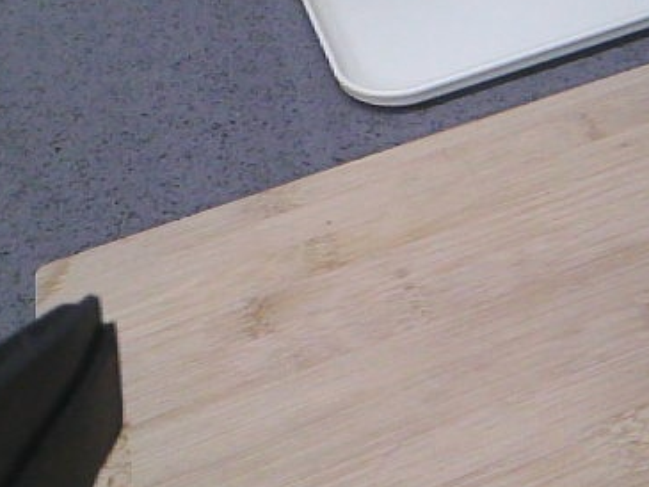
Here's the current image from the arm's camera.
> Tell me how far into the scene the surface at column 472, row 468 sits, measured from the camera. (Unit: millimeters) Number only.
270
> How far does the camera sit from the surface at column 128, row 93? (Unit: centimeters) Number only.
45.5
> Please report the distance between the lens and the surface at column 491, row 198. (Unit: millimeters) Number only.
339
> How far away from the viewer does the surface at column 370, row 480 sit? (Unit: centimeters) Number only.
27.4
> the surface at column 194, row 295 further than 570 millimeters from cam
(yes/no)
no
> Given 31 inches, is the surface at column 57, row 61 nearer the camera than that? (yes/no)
yes
